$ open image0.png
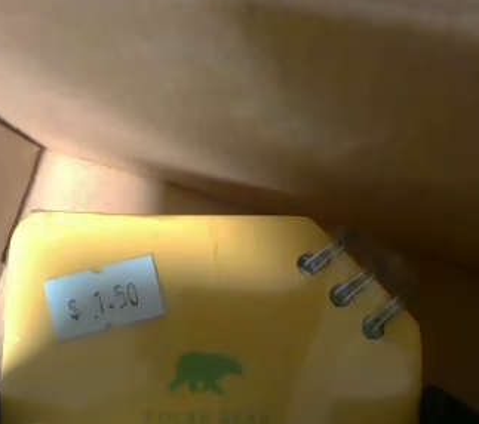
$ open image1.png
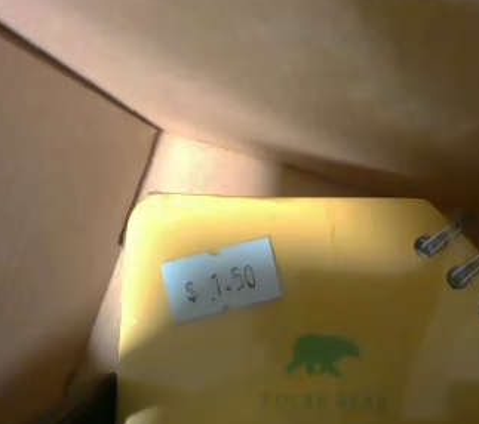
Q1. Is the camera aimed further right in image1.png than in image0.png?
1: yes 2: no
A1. 2

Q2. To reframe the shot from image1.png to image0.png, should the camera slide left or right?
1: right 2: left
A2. 1

